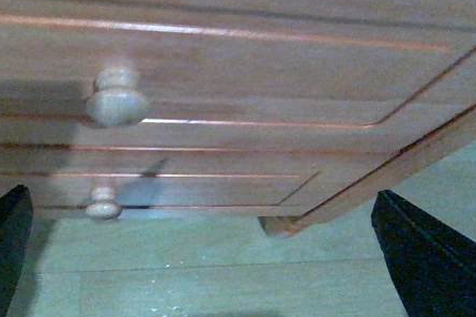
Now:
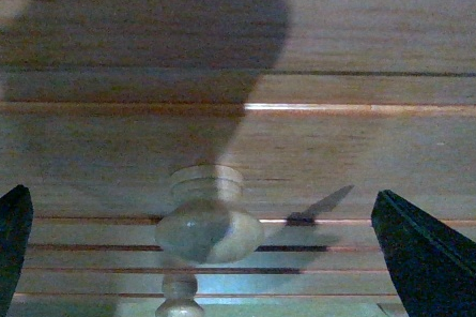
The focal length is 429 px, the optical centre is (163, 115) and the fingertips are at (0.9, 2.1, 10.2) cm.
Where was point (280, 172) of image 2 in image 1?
[159, 70]
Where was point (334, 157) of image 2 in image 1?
[192, 63]
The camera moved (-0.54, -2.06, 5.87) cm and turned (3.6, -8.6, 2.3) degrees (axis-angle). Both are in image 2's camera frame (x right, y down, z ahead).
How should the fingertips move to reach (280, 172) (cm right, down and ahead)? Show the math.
Match in image 1: (159, 70)
Lens distortion: small
With the camera's turn undone = (159, 70) rotated by (-3.6, 8.6, -2.3) degrees = (222, 96)
Disparity in y = 96 - 172 = -76 px
Pixels from centre = 96 - 115 = -19 px
Depth = (focal length * move down - pixels from centre * move ahead) / disparity = (429 * (-2.06) - (-19) * 5.87) / (-76) = (-883.74 - (-111.53)) / (-76) = -772.21 / (-76) = 10.2 cm
Right of the camera = (x - centre x) * depth / focal length = (280 - 163) * 10.2 / 429 = 2.8 cm
Down from the camera = (y - centre y) * depth / focal length = (172 - 115) * 10.2 / 429 = 1.4 cm
Offset = (right, down, depth) - fingertips = (2.8, 1.4, 10.2) - (0.9, 2.1, 10.2) = (1.9, -0.7, 0.0) cm
Would the fingertips close on that exact spot? yes
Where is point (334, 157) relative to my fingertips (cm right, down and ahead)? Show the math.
Match in image 1: (192, 63)
Lens distortion: small
With the camera's turn undone = (192, 63) rotated by (-3.6, 8.6, -2.3) degrees = (256, 87)
Disparity in x = 256 - 334 = -78 px
Pixels from centre = 256 - 163 = 93 px
Depth = (focal length * move right - pixels from centre * move ahead) / disparity = (429 * (-0.54) - 93 * 5.87) / (-78) = (-231.66 - 545.91) / (-78) = -777.57 / (-78) = 10.0 cm
Right of the camera = (x - centre x) * depth / focal length = (334 - 163) * 10.0 / 429 = 4.0 cm
Down from the camera = (y - centre y) * depth / focal length = (157 - 115) * 10.0 / 429 = 1.0 cm
Offset = (right, down, depth) - fingertips = (4.0, 1.0, 10.0) - (0.9, 2.1, 10.2) = (3.1, -1.1, -0.2) cm
Would the fingertips close on that exact spot? maybe
